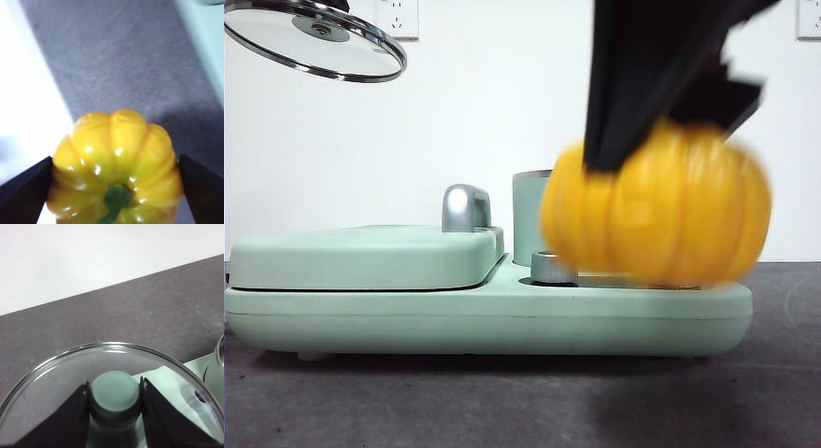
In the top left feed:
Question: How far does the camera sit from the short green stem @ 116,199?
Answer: It's 9.9 centimetres away.

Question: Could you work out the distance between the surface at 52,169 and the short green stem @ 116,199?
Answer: Looks like 3.7 centimetres.

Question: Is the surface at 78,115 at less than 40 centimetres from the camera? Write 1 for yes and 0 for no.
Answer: 1

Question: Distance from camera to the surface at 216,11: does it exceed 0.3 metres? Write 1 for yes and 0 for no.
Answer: 0

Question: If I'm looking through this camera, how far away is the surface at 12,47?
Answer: 25.6 centimetres or so.

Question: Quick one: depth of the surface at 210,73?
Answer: The camera is 17.9 centimetres from the surface at 210,73.

